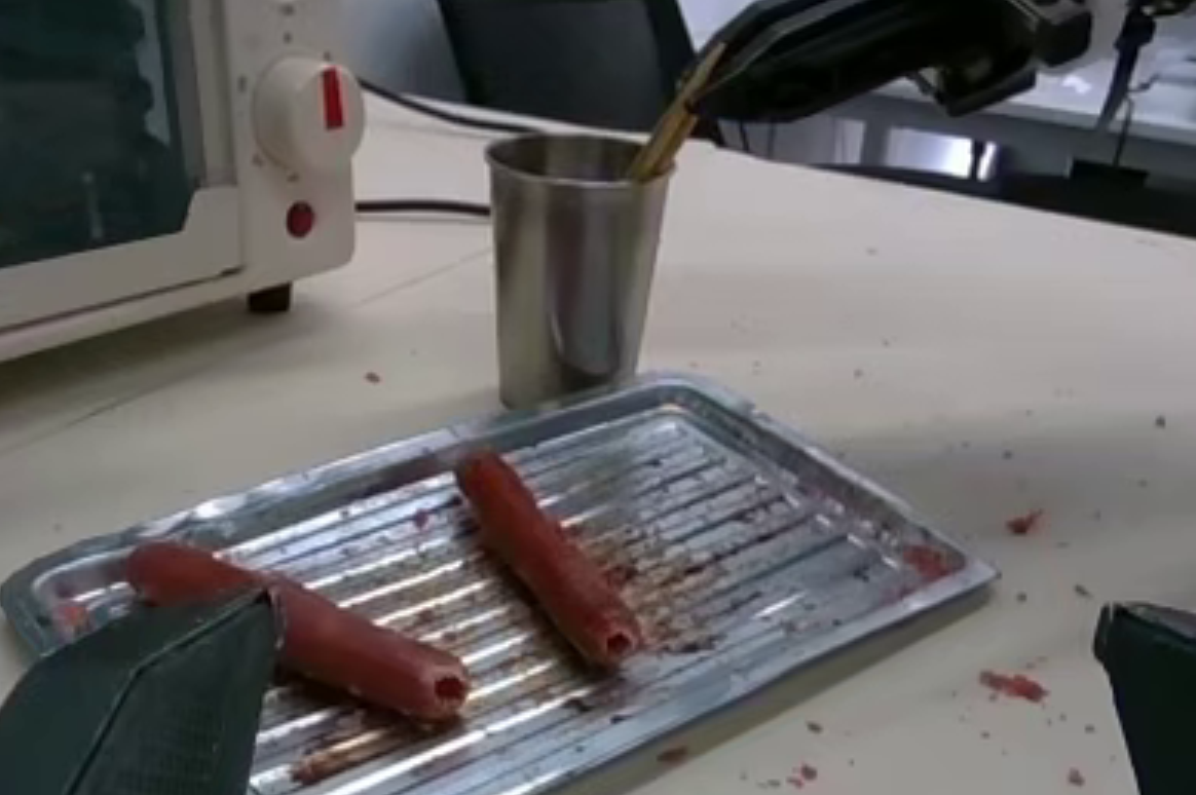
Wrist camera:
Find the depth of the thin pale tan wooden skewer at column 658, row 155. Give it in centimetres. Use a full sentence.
Along the camera's viewing axis, the thin pale tan wooden skewer at column 658, row 155 is 37.3 centimetres out.
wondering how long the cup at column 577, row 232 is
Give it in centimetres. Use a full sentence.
Physically, the cup at column 577, row 232 is about 8.3 centimetres in length.
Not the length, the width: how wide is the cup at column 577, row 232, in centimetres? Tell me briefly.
The cup at column 577, row 232 is roughly 5.2 centimetres across.
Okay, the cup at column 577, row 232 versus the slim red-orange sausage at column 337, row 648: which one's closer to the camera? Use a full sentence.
Out of the cup at column 577, row 232 and the slim red-orange sausage at column 337, row 648, closest to the camera is the slim red-orange sausage.
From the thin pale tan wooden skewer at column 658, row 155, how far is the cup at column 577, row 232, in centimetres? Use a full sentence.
The 3D distance between the thin pale tan wooden skewer at column 658, row 155 and the cup at column 577, row 232 comes to 3.4 centimetres.
